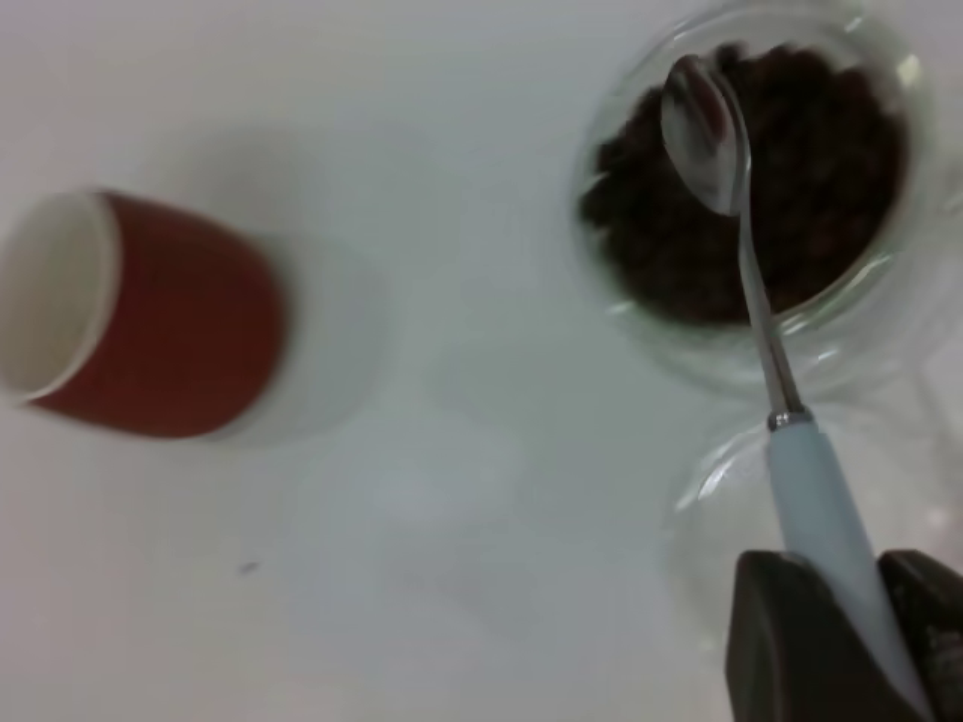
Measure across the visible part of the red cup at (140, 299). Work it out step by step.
Physical size: about 8.6 cm
Endpoints: (109, 425), (164, 206)
Size in the image = sqrt((164 - 109)^2 + (425 - 206)^2) = 226 px
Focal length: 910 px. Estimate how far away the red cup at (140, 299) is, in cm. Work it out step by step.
Distance from the camera = focal length * physical size / size in the image = 910 * 8.6 / 226 = 34.6 cm
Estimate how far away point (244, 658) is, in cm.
36.5
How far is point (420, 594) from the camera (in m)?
0.33
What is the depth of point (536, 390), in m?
0.32
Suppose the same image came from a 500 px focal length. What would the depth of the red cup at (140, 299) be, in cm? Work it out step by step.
Distance from the camera = focal length * physical size / size in the image = 500 * 8.6 / 226 = 19.0 cm
